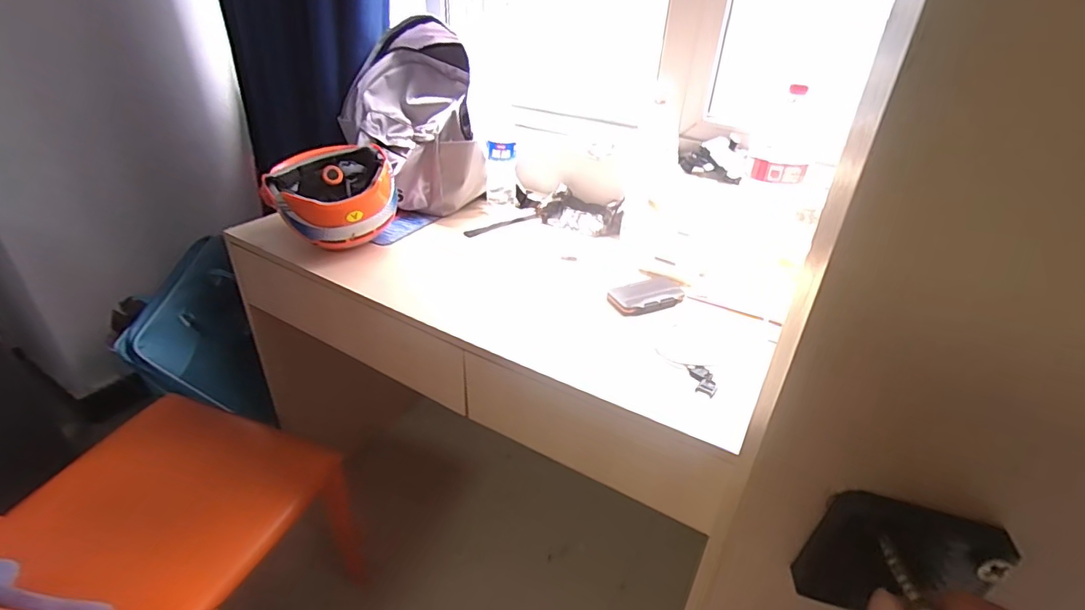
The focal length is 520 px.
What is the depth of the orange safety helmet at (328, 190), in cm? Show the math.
Endpoints: (259, 195), (398, 195)
Real span ≈ 26.7 cm
Apparent span = 398 - 259 = 139 px
Depth = focal length · real span / apparent span = 520 · 26.7 / 139 = 99.9 cm
